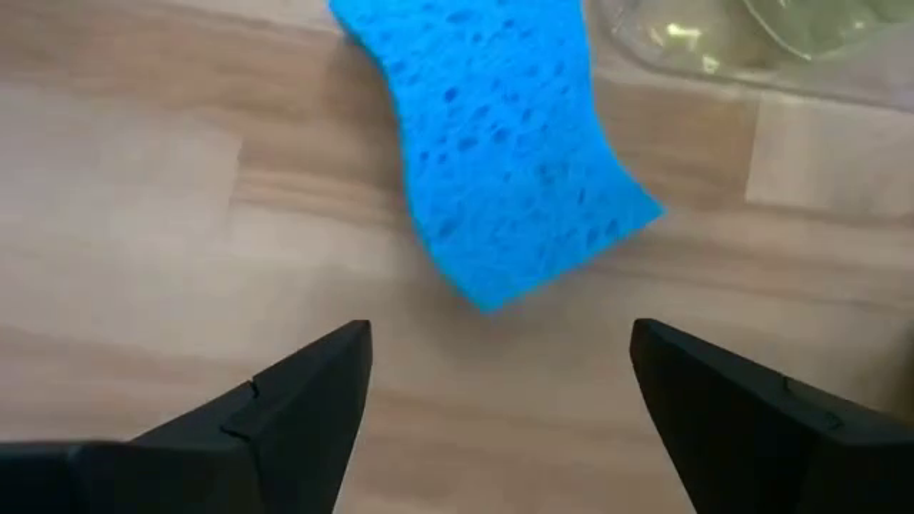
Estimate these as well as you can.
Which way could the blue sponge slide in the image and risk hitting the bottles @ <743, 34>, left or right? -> right
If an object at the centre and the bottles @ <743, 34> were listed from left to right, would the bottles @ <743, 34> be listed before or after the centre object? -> after
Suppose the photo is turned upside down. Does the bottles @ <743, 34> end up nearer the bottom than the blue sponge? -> yes
